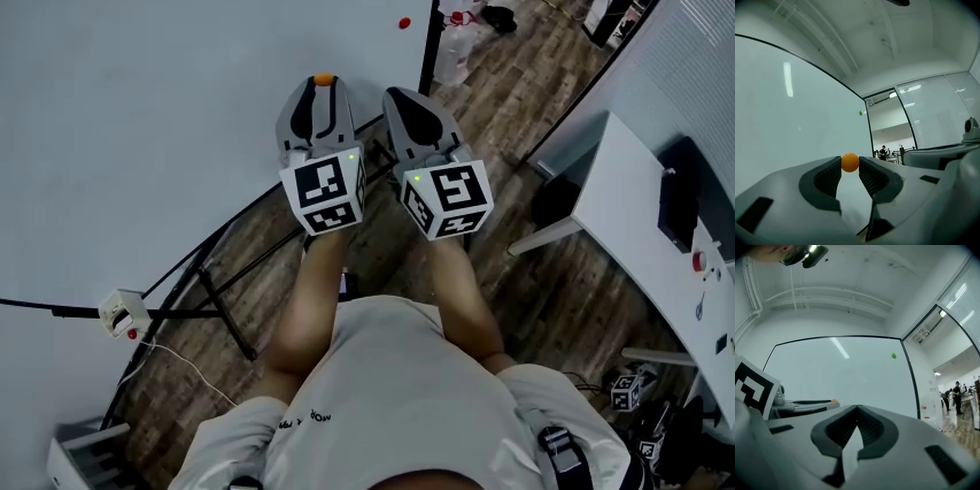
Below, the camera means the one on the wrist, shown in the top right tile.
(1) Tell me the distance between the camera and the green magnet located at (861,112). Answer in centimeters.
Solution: approximately 46.8 cm
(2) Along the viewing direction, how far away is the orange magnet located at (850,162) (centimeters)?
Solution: approximately 10.6 cm
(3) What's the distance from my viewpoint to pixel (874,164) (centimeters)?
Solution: approximately 8.2 cm
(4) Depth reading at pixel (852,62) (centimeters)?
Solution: approximately 163.3 cm
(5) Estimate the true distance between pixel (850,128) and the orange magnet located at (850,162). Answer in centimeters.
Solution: approximately 24.2 cm
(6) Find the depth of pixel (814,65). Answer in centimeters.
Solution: approximately 27.4 cm
